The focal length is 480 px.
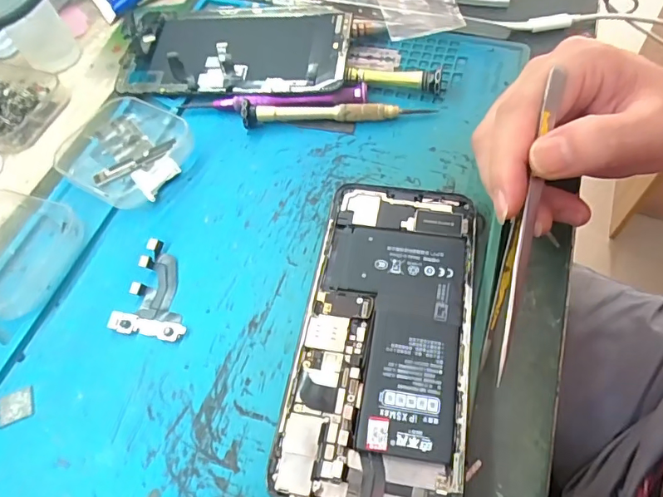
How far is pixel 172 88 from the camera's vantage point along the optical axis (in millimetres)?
310

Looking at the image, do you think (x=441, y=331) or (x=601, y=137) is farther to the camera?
(x=441, y=331)

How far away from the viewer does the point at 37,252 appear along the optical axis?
0.854 feet

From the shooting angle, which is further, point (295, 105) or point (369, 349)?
point (295, 105)

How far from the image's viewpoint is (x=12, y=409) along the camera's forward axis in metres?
0.224

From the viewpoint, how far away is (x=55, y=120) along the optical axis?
0.323 m

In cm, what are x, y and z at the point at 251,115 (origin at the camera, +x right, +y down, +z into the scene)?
(-4.8, -8.0, 28.9)

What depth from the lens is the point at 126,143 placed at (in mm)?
292

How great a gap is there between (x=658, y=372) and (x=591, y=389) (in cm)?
5.6

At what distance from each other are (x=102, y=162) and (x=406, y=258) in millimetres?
188

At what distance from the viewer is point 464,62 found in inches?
12.28

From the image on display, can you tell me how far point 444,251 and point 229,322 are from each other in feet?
0.365

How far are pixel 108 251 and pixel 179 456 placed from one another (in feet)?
0.377

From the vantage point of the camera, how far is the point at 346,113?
0.288 meters

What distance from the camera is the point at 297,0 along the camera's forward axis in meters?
0.346

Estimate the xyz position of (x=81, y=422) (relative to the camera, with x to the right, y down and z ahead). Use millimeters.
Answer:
(-109, 76, 218)

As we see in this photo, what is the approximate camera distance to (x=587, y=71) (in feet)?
0.640

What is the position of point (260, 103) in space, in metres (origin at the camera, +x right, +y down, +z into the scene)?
(-0.044, -0.090, 0.298)

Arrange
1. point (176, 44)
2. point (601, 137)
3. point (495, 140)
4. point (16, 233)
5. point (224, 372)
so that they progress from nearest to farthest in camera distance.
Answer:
point (601, 137) → point (495, 140) → point (224, 372) → point (16, 233) → point (176, 44)

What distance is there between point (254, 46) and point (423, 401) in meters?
0.272

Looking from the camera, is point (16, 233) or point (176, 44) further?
point (176, 44)

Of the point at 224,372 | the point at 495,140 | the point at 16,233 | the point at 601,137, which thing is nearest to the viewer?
the point at 601,137

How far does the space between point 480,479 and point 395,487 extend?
0.035 m
